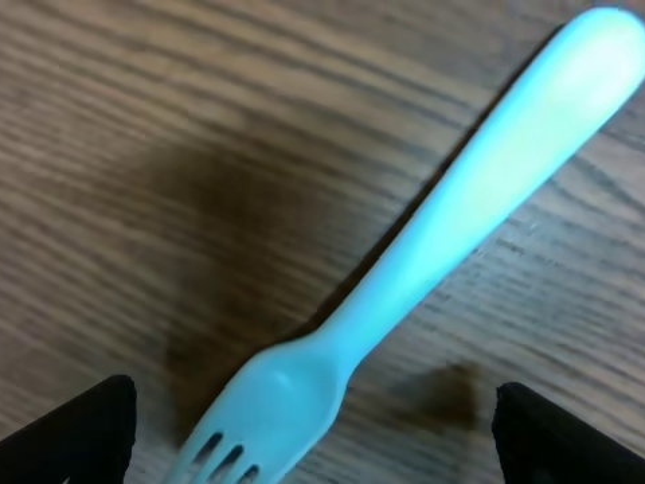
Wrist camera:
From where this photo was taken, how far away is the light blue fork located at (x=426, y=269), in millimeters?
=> I'd estimate 101 mm.
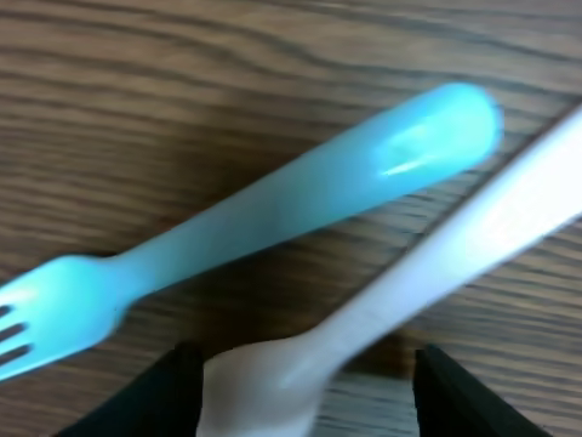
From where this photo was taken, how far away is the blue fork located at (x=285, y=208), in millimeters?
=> I'd estimate 99 mm.
